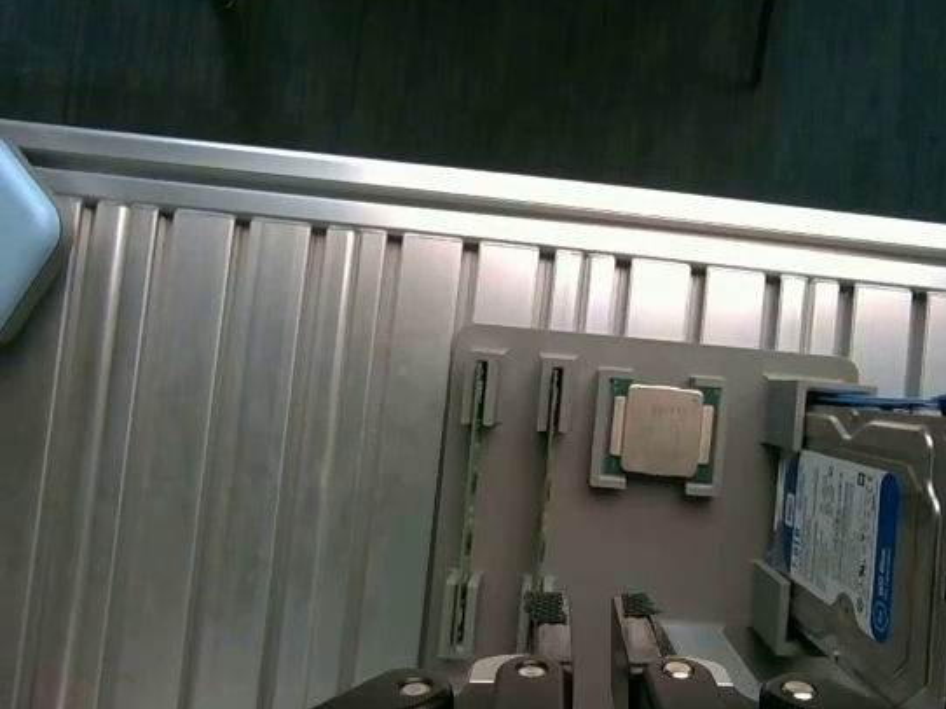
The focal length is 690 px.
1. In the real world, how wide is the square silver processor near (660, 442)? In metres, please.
0.038
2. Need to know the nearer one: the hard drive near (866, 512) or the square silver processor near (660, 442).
hard drive
